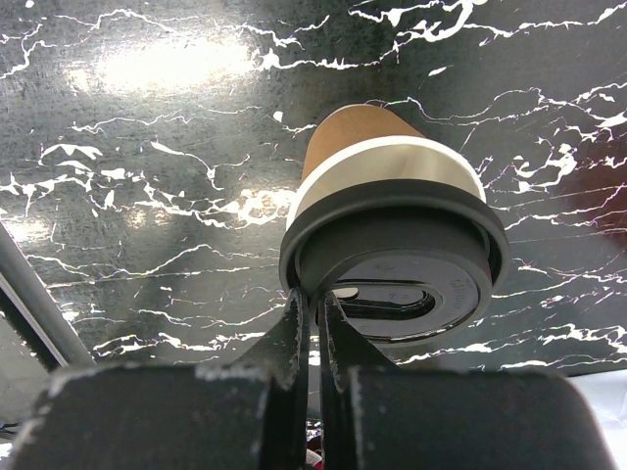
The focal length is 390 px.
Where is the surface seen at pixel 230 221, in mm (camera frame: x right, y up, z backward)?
(-61, 12, -269)

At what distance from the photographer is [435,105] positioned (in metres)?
0.231

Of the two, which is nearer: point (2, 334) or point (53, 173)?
point (53, 173)

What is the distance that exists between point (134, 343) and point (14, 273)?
10.6 centimetres

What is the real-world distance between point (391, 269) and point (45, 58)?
0.213m

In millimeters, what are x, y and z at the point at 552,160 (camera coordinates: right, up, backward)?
(159, 54, -258)

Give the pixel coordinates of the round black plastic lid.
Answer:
(393, 264)

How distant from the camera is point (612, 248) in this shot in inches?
12.12

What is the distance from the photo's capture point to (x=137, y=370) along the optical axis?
0.112 feet

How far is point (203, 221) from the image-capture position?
268 mm

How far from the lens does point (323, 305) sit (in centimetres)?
12.4

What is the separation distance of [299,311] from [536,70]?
210 mm

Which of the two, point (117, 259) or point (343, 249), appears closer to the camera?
point (343, 249)

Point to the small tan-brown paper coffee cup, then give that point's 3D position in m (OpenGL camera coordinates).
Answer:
(353,132), at (0.016, 0.049, -0.176)

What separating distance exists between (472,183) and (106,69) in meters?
0.198

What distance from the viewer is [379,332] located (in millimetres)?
164

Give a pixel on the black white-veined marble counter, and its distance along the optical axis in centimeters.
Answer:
[146, 147], 23.4 centimeters

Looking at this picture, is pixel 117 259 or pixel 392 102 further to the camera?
pixel 117 259

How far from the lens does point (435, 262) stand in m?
0.129

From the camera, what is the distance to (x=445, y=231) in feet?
0.412
